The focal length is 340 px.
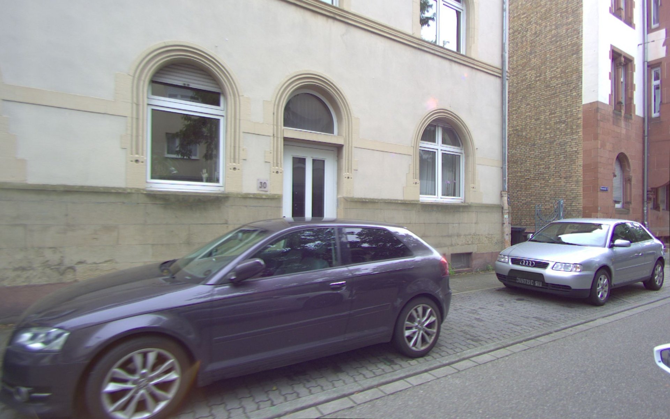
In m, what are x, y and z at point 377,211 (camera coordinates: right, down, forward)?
(0.86, 0.00, 7.34)

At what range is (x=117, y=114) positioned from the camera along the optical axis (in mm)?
4989

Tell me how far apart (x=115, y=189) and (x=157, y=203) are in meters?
0.56

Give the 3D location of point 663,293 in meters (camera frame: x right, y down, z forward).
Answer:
(6.25, 1.49, 6.59)

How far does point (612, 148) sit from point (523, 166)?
10.1 ft

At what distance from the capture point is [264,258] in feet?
14.5

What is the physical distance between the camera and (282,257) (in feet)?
14.1

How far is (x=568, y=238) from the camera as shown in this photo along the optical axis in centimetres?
779

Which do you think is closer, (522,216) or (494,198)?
(494,198)

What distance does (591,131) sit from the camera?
12.7 metres

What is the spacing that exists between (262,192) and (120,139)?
2.21 meters

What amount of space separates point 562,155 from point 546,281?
9.79 m

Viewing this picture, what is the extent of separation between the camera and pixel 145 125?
5.39 m

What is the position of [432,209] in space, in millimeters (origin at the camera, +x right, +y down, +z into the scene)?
(2270, -51, 8194)

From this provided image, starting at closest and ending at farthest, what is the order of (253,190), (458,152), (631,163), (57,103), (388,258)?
(388,258), (57,103), (253,190), (458,152), (631,163)

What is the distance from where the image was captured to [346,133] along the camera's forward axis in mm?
7004

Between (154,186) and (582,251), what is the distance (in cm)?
696

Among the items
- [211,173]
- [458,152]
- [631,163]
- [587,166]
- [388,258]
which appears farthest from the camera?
[631,163]

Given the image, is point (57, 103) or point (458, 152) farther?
point (458, 152)

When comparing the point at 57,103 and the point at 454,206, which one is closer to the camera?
the point at 57,103

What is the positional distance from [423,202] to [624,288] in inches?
166

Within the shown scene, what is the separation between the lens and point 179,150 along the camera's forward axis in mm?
8946

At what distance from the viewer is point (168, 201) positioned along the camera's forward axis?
206 inches
